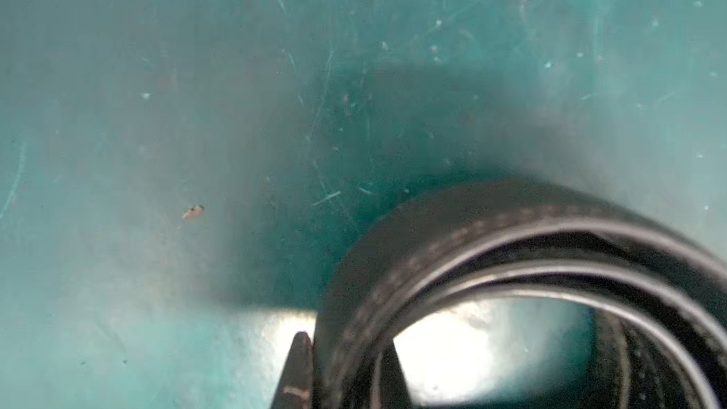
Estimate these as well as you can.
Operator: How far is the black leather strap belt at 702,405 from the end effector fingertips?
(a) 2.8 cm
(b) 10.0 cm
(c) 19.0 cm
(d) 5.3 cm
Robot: b
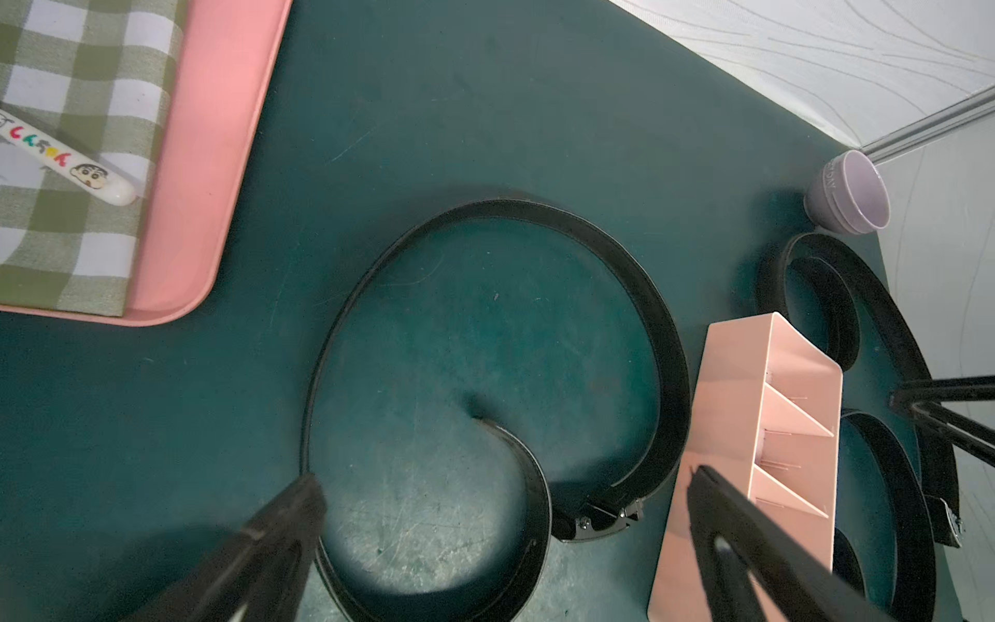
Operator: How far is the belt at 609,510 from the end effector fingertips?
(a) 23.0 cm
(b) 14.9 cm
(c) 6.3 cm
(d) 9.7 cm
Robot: a
